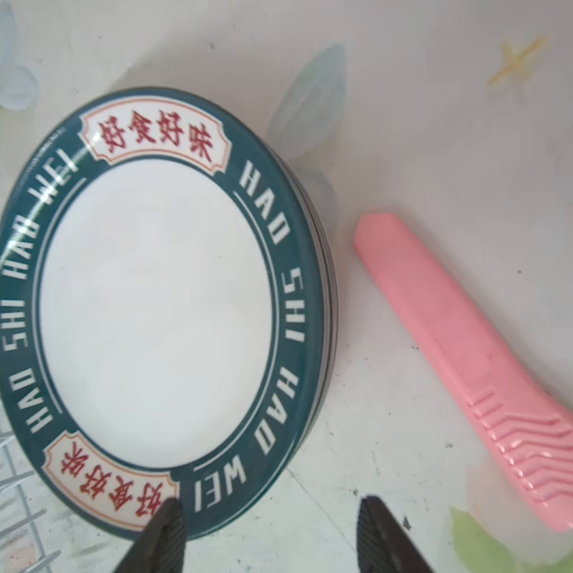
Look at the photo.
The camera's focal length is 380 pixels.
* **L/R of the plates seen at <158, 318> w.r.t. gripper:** left
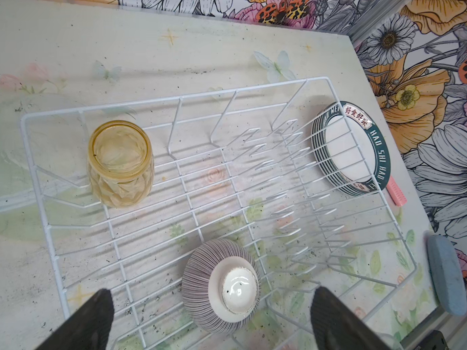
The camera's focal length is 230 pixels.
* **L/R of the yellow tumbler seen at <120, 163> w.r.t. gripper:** left
